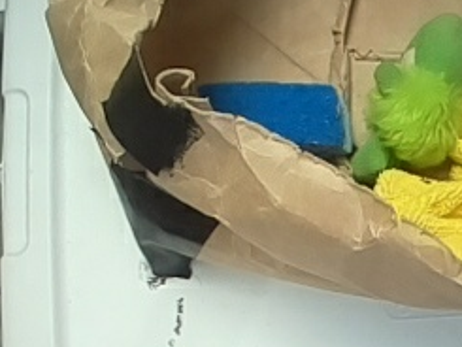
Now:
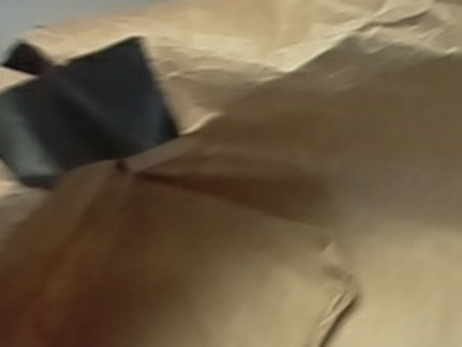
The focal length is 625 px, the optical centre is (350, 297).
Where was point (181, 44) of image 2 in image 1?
out of view
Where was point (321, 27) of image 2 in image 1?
out of view
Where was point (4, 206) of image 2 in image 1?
out of view
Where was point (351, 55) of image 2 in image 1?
out of view
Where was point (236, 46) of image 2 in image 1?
out of view
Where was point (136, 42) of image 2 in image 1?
out of view
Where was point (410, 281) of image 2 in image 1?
out of view
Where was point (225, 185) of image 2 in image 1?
out of view
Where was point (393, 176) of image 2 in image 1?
out of view
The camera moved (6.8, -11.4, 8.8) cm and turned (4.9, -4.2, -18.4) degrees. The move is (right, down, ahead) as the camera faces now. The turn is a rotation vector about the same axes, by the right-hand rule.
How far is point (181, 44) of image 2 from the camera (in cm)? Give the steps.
Same point in image 1: out of view, so can't triangulate
Depth by eye ≈ 13.0 cm
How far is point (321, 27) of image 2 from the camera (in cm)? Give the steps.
Same point in image 1: out of view, so can't triangulate
Depth by eye ≈ 13.6 cm
